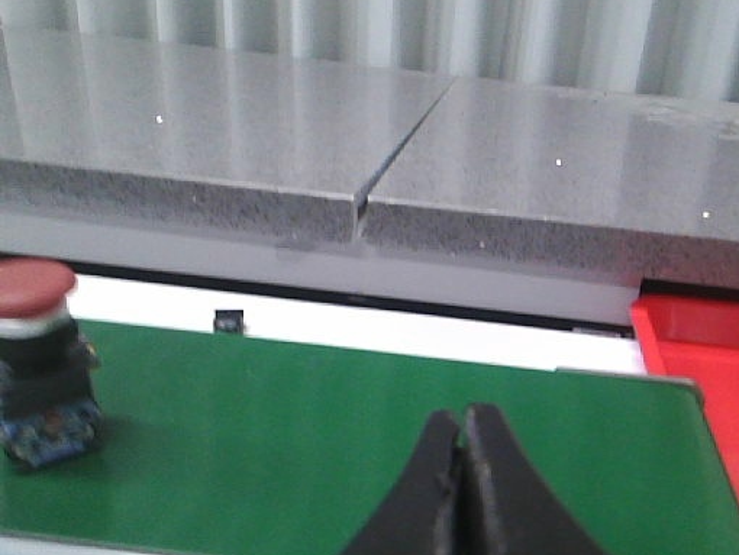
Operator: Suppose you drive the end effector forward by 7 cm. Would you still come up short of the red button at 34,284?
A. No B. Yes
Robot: B. Yes
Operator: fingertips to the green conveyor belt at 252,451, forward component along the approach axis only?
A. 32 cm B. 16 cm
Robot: B. 16 cm
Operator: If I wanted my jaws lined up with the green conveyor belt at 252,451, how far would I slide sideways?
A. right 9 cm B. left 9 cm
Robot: B. left 9 cm
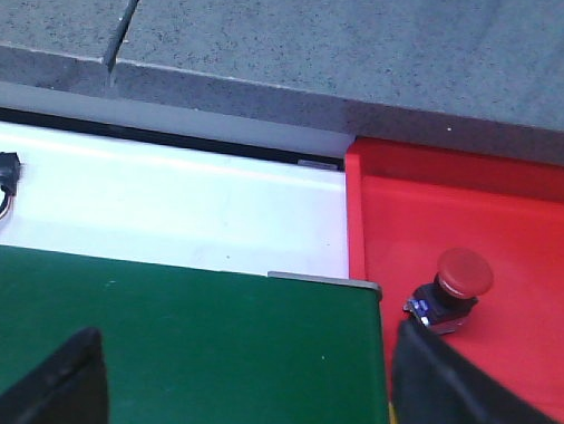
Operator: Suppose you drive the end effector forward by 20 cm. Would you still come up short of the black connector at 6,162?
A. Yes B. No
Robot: A. Yes
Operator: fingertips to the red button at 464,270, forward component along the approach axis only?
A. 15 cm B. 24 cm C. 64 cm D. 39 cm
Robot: B. 24 cm
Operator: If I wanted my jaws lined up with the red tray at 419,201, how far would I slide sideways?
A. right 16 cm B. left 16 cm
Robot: A. right 16 cm
